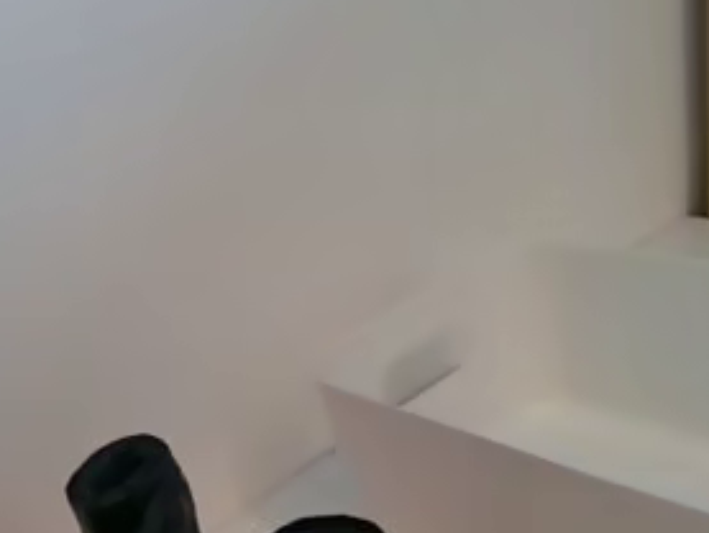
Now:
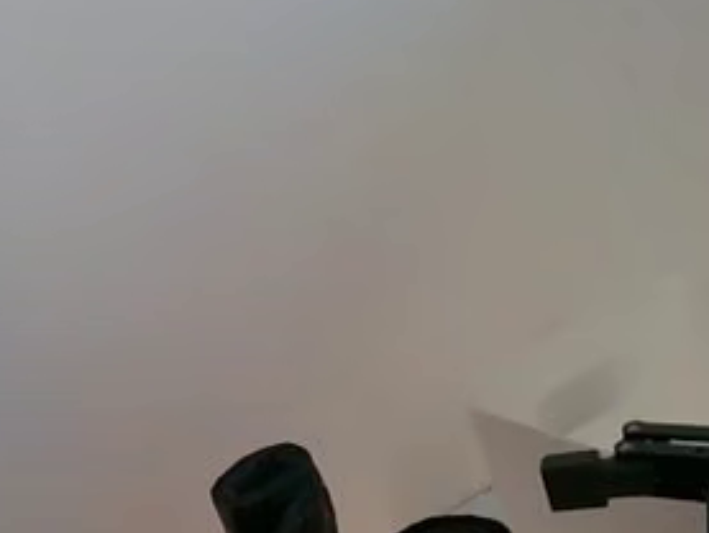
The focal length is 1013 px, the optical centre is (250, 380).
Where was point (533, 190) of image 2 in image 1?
[371, 155]
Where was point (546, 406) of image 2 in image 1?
[390, 376]
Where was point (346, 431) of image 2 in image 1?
[191, 404]
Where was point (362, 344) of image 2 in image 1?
[205, 315]
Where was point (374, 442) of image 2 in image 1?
[219, 413]
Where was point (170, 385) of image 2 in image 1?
[8, 366]
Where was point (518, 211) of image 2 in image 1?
[356, 176]
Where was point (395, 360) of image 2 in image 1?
[238, 329]
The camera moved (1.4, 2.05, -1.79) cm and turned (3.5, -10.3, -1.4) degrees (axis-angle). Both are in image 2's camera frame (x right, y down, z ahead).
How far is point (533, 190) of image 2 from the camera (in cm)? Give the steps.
In image 1: (371, 155)
Lens distortion: small
Corrected for the turn = (371, 155) rotated by (-3.5, 10.3, 1.4) degrees = (564, 217)
Disparity in x = 564 - 533 = 31 px
Pixels from centre = 564 - 250 = 314 px
Depth = (focal length * move right - pixels from centre * move ahead) / disparity = (1013 * 1.4 - 314 * (-1.79)) / 31 = (1418.2 - (-562.06)) / 31 = 1980.26 / 31 = 63.9 cm
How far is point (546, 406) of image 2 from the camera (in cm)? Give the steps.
In image 1: (390, 376)
Lens distortion: small
Corrected for the turn = (390, 376) rotated by (-3.5, 10.3, 1.4) degrees = (582, 445)
Disparity in y = 445 - 406 = 39 px
Pixels from centre = 445 - 380 = 65 px
Depth = (focal length * move down - pixels from centre * move ahead) / disparity = (1013 * 2.05 - 65 * (-1.79)) / 39 = (2076.65 - (-116.35)) / 39 = 2193 / 39 = 56.2 cm
